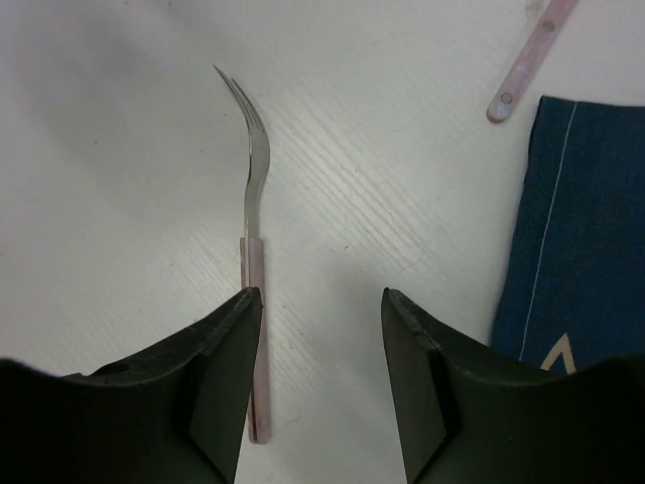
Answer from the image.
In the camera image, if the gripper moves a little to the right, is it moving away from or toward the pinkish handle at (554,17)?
toward
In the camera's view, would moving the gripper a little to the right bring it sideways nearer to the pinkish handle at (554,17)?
yes
